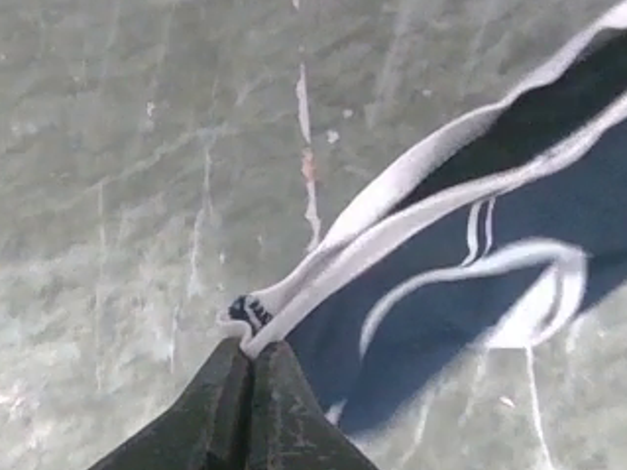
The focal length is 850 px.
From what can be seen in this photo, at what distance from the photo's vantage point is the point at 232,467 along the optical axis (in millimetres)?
94

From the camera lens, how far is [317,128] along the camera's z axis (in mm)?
272

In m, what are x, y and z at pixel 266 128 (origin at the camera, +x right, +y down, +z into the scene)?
(-0.015, -0.033, 0.266)

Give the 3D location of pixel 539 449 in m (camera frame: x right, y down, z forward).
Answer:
(0.086, 0.082, 0.325)

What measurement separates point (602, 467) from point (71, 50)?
0.253 m

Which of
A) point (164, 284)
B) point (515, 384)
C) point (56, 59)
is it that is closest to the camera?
point (56, 59)

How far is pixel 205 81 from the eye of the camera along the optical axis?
0.843 ft

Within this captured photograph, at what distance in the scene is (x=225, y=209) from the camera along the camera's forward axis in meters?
0.266

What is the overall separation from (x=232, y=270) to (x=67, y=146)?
6.4cm

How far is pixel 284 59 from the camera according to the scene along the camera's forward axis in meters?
0.265

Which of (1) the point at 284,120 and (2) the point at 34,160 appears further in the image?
(1) the point at 284,120

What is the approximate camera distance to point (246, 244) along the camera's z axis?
270 millimetres

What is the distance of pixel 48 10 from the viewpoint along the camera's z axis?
0.780 feet

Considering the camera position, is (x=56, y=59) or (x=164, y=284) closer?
(x=56, y=59)

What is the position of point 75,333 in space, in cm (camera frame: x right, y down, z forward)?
(-7.2, 3.0, 25.5)

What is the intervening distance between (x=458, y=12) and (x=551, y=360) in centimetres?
13.2

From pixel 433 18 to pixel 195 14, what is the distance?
0.261 ft

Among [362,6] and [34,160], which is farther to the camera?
[362,6]

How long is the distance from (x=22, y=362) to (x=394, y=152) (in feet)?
0.443

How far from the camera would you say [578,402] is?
32.8 cm

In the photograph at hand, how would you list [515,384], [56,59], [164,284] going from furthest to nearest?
[515,384] > [164,284] > [56,59]

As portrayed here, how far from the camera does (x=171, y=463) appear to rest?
8.8cm

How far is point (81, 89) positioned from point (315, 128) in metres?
0.073
